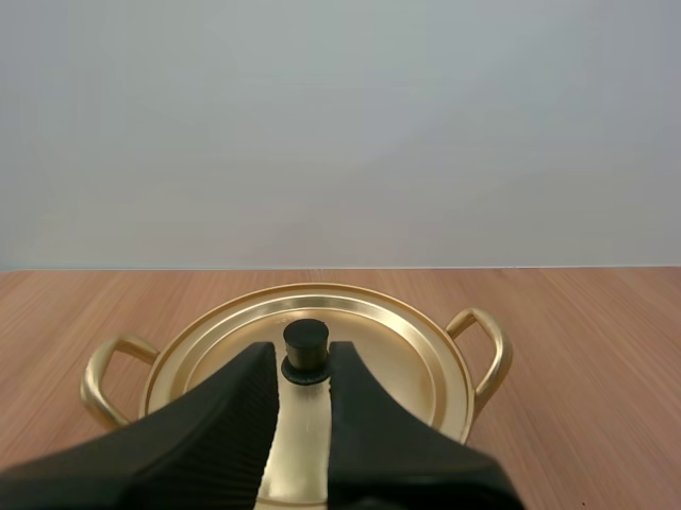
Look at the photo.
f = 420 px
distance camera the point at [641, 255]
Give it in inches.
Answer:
18.2 inches.
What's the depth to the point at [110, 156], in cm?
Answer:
37.7 centimeters.
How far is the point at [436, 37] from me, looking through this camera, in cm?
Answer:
34.3 centimeters.
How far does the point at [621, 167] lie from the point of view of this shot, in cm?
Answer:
40.9 centimeters.
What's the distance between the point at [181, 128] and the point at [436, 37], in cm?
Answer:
23.4 centimeters.
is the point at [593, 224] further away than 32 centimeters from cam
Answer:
Yes.
